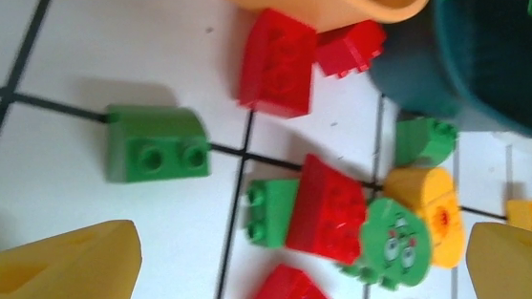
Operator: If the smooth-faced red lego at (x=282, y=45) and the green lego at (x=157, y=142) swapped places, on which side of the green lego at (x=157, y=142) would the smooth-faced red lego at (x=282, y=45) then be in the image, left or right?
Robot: left
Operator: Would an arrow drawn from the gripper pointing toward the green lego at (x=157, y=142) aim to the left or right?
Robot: left
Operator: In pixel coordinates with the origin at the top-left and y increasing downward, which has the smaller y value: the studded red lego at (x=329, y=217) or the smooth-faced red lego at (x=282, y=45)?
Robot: the smooth-faced red lego
